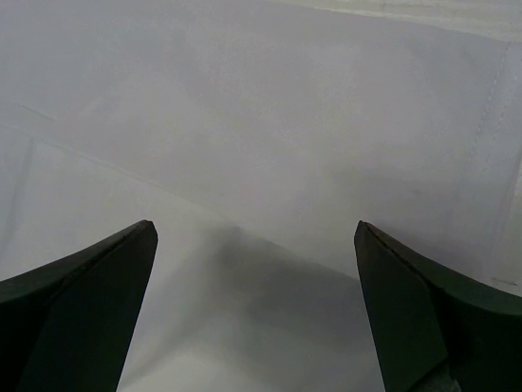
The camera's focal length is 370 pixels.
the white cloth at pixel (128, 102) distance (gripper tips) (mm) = 122
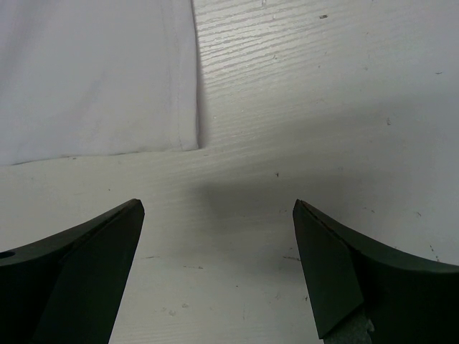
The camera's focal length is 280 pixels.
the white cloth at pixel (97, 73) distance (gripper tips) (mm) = 126
